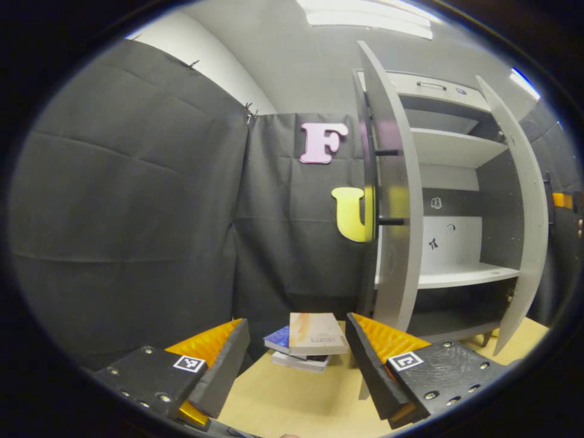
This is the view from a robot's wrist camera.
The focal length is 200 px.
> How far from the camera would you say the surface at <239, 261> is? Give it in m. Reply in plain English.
In this image, the depth of the surface at <239, 261> is roughly 1.008 m.
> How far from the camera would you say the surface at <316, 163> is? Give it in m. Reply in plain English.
In this image, the depth of the surface at <316, 163> is roughly 1.033 m.
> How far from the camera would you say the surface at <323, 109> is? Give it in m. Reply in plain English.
In this image, the depth of the surface at <323, 109> is roughly 2.778 m.
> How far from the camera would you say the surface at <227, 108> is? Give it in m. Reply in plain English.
In this image, the depth of the surface at <227, 108> is roughly 0.986 m.
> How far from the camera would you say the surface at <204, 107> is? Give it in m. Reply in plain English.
In this image, the depth of the surface at <204, 107> is roughly 0.800 m.
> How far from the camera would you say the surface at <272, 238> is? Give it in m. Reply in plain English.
In this image, the depth of the surface at <272, 238> is roughly 0.991 m.
